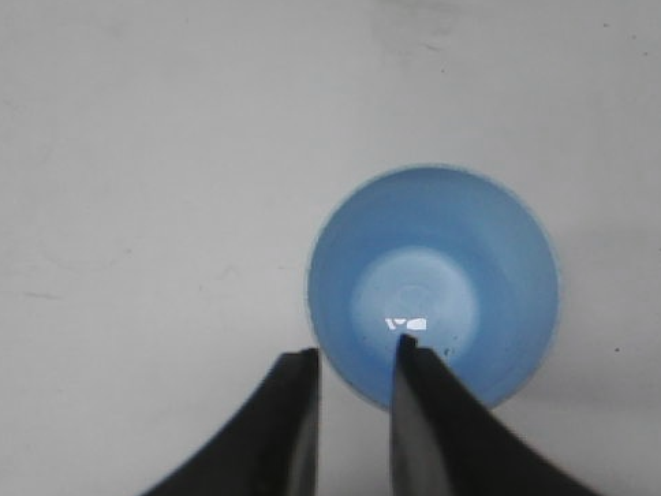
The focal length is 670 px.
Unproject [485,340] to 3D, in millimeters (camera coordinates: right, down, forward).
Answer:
(60, 36, 260)

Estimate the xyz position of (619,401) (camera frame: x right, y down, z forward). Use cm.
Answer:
(11.6, 6.1, 26.7)

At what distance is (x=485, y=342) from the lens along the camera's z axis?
26.0cm

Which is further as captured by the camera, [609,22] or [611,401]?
[609,22]

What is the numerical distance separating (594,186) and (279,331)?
0.147 meters

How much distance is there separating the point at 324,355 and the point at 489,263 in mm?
76

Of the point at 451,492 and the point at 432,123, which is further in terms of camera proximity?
the point at 432,123

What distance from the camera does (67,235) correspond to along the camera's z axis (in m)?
0.286

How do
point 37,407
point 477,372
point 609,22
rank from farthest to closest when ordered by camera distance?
point 609,22 > point 37,407 > point 477,372

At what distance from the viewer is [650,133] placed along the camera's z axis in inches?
11.17

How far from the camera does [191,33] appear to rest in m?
0.301

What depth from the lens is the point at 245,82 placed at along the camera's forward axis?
29.7 centimetres

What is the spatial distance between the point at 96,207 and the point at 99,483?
0.365 ft

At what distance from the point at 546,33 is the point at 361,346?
16.0cm

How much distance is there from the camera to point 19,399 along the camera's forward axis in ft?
0.897

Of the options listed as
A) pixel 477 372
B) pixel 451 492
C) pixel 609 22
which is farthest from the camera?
pixel 609 22

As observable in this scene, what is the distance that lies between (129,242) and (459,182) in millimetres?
139

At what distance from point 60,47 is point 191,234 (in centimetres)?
10.4

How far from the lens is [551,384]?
0.269 meters

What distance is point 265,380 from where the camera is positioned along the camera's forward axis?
109mm

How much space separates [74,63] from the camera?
0.299m

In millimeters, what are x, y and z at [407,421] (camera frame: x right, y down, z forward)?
(12, 28, 107)
